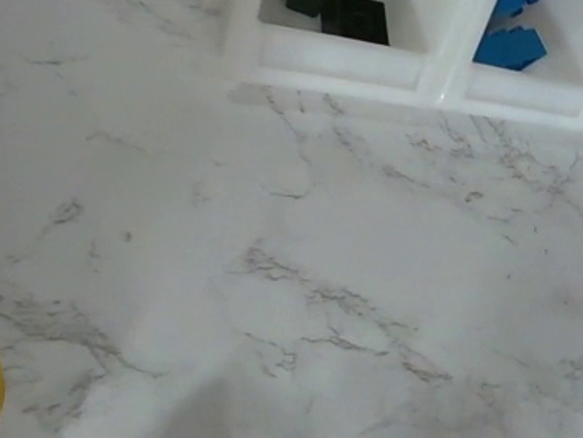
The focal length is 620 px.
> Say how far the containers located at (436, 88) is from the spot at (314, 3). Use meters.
0.081 m.
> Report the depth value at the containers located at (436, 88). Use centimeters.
32.4 cm.
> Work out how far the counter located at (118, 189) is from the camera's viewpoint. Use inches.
10.9 in.
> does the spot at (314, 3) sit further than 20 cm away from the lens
Yes.
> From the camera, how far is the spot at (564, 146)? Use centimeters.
41.1 cm.
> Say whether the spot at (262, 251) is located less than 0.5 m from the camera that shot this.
Yes.
